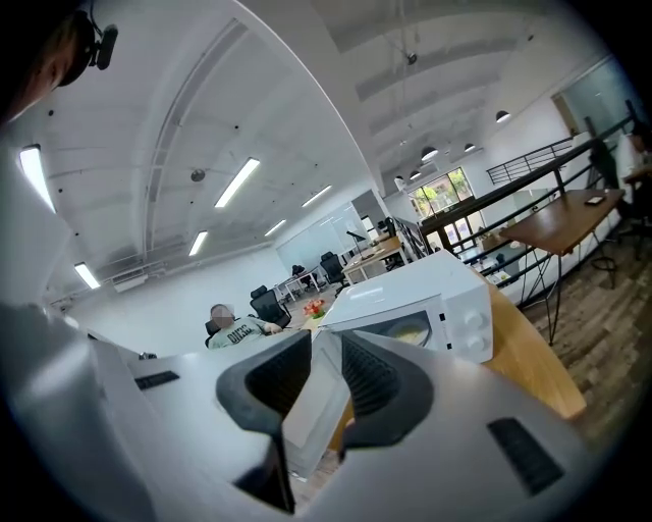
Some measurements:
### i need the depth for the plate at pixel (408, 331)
0.48 meters

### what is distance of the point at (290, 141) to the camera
2.70 meters

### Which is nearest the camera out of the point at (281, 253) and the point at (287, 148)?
The point at (287, 148)

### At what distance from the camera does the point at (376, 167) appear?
2.71 meters

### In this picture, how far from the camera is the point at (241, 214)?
4.37 meters

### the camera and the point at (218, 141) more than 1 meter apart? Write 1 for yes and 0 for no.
1

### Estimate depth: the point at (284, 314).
2.69 meters

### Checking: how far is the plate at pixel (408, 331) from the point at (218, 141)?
3.33 meters

